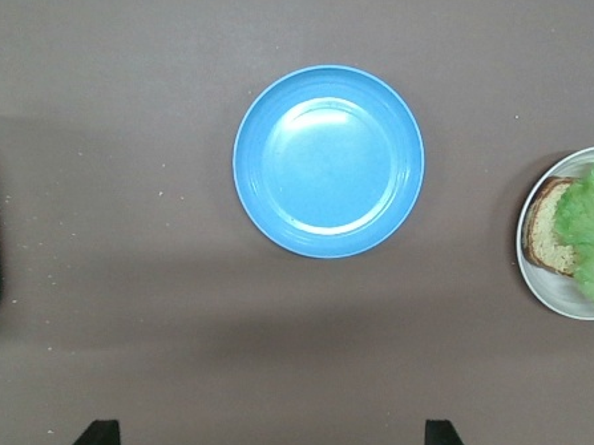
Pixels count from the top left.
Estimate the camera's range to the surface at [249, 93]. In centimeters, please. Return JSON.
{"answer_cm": 54.5}
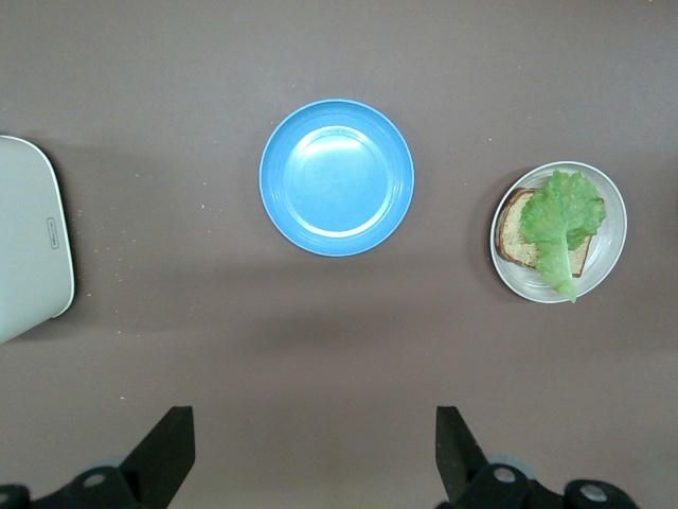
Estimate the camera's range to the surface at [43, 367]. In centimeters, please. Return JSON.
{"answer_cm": 57.0}
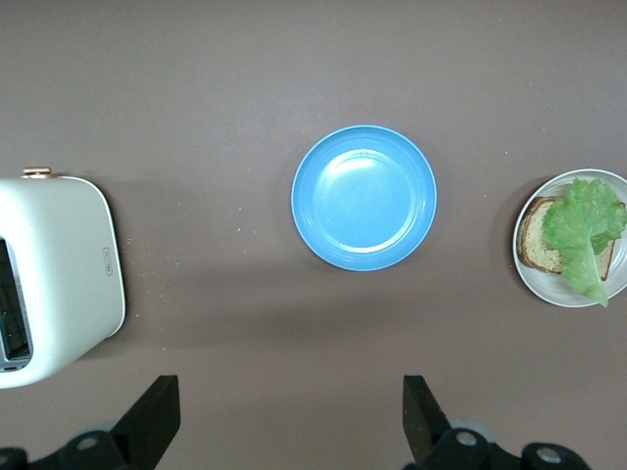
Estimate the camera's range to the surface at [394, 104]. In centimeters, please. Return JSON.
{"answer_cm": 52.7}
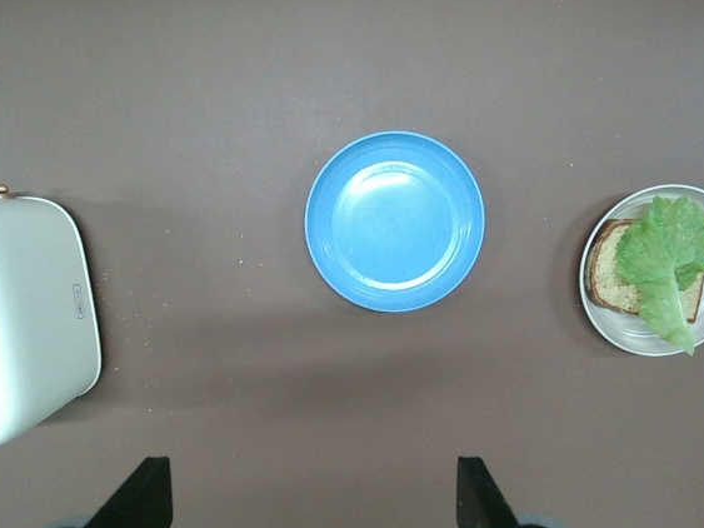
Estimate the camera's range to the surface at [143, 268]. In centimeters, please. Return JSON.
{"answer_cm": 55.9}
